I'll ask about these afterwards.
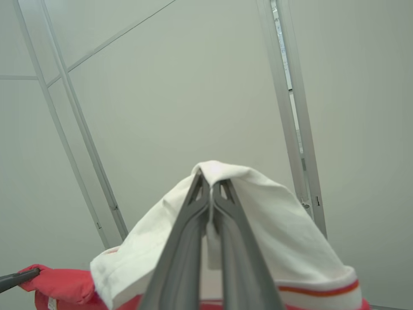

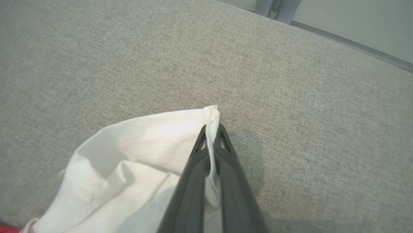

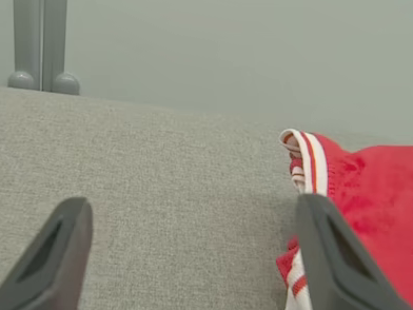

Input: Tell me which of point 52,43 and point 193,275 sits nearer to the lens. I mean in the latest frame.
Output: Point 193,275
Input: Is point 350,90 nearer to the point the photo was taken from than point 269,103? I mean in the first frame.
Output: Yes
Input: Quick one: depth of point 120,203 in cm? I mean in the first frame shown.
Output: Approx. 94.6 centimetres
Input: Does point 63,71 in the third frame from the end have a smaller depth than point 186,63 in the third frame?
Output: No
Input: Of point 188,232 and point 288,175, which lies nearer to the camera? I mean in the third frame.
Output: Point 188,232
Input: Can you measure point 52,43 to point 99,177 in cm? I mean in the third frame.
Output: Approx. 42.3 centimetres
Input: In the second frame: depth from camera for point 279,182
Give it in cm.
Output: Approx. 10.0 centimetres
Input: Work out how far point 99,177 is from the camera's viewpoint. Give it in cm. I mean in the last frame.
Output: Approx. 32.8 centimetres
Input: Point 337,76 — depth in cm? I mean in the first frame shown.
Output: Approx. 49.2 centimetres
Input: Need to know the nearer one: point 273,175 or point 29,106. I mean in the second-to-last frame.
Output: Point 273,175
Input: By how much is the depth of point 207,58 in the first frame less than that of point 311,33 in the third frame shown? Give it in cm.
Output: 13.8 centimetres
